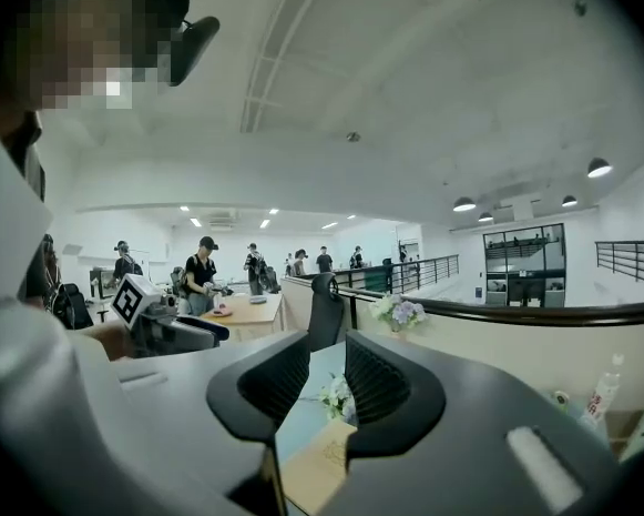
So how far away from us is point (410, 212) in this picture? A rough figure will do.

3.79 metres, roughly.

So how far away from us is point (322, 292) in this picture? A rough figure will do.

1.19 metres, roughly.

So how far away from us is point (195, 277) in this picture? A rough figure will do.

1.80 metres, roughly.

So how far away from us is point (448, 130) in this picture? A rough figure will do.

2.11 metres, roughly.

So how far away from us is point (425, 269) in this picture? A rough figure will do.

4.64 metres, roughly.

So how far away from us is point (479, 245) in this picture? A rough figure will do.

4.90 metres, roughly.

